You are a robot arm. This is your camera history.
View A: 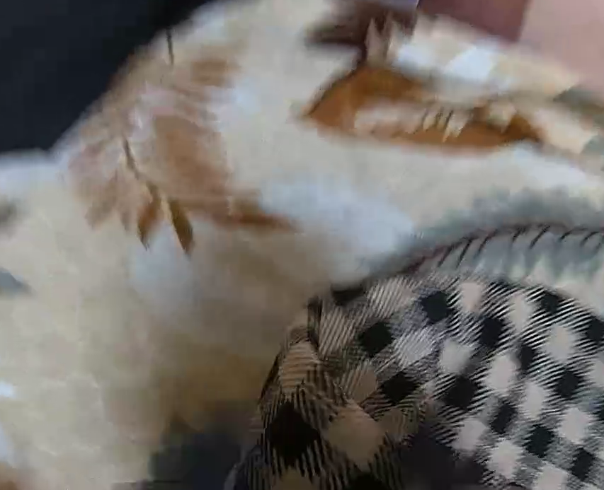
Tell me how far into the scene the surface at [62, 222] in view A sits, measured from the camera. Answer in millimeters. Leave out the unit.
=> 206
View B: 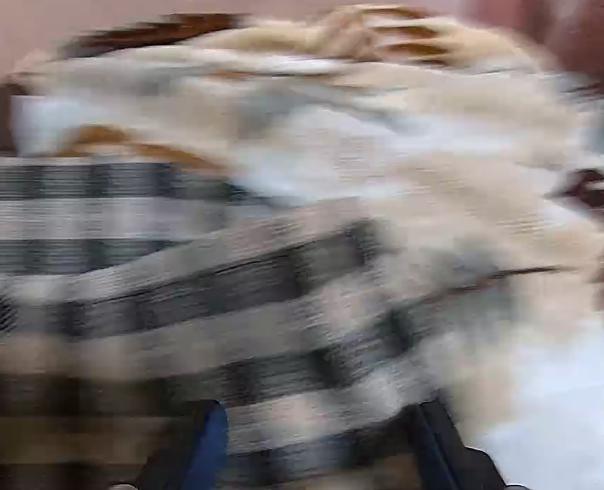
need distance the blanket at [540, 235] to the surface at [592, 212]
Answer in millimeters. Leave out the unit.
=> 51
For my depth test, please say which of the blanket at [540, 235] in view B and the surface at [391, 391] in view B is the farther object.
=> blanket at [540, 235] in view B
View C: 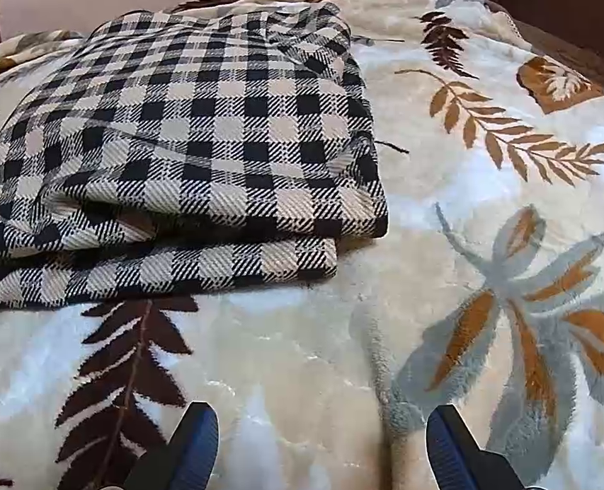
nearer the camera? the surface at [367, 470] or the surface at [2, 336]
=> surface at [367, 470]
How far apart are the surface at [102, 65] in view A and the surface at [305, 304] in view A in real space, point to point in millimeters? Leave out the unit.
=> 186
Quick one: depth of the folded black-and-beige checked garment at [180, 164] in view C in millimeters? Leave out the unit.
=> 181
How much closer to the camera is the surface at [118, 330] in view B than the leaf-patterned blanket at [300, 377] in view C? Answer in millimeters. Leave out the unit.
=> 33
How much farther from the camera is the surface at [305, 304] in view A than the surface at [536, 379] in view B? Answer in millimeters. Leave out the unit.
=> 45
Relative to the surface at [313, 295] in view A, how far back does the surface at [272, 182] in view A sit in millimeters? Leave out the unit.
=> 29
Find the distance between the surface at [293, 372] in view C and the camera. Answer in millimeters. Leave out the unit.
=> 159
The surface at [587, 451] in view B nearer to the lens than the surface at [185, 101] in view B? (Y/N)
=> Y.
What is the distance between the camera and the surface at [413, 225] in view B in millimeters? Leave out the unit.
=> 195
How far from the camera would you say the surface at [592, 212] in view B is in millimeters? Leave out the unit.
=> 221
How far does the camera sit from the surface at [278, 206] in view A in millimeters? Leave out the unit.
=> 217
